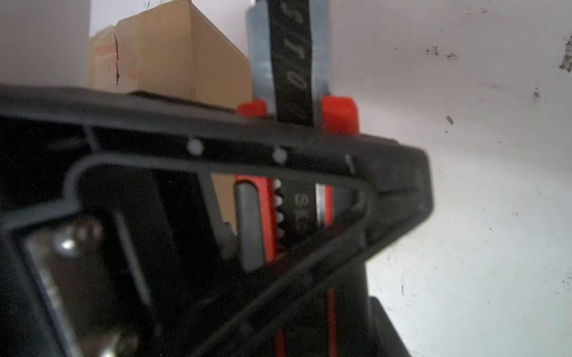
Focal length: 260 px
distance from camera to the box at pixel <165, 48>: 188 mm
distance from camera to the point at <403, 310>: 255 mm
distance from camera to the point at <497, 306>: 223 mm
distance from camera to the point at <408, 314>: 253 mm
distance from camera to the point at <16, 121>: 45 mm
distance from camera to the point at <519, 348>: 215 mm
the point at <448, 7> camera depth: 260 mm
